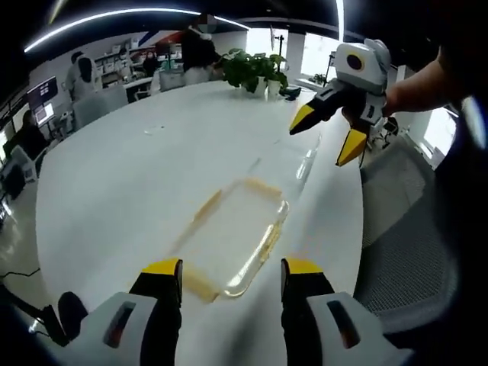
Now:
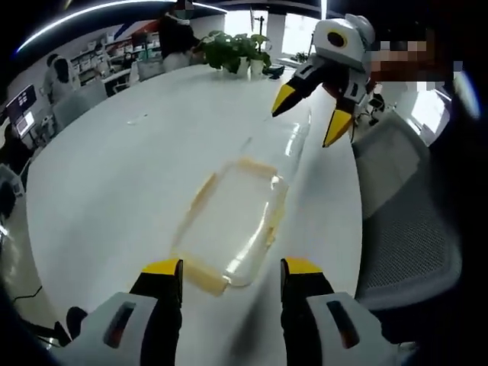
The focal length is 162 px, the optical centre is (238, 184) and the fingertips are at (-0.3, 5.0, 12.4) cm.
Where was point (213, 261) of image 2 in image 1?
[211, 272]
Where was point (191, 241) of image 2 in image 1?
[190, 251]
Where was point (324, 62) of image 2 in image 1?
[344, 87]
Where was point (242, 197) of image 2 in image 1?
[245, 214]
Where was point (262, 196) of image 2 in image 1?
[265, 215]
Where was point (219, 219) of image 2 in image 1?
[221, 233]
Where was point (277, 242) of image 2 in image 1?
[271, 259]
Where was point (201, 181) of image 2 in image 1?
[207, 196]
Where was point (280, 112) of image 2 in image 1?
[297, 131]
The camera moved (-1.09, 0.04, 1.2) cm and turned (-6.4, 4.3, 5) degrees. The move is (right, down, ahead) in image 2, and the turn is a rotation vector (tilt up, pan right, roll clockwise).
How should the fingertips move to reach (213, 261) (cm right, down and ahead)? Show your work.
Same point in image 1: (211, 272)
Lens distortion: too large to triangulate
Depth ~ 17.2 cm
Right of the camera ~ -2.9 cm
Down from the camera ~ 8.9 cm
Offset = (right, down, depth) - fingertips = (-2.9, 8.9, 17.2) - (-0.3, 5.0, 12.4) = (-2.6, 3.9, 4.8) cm
Would closing now pinch that exact spot? no
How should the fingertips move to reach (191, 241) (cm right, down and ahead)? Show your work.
Same point in image 1: (190, 251)
Lens distortion: small
Corrected for the turn = (190, 251) rotated by (6.4, -4.3, -5) degrees = (184, 236)
Parallax in x = 184 - 191 = -7 px, too small to triangulate
Depth ~ 18.6 cm
Right of the camera ~ -5.9 cm
Down from the camera ~ 7.0 cm
Offset = (right, down, depth) - fingertips = (-5.9, 7.0, 18.6) - (-0.3, 5.0, 12.4) = (-5.6, 2.0, 6.2) cm
Would closing now pinch that exact spot? no
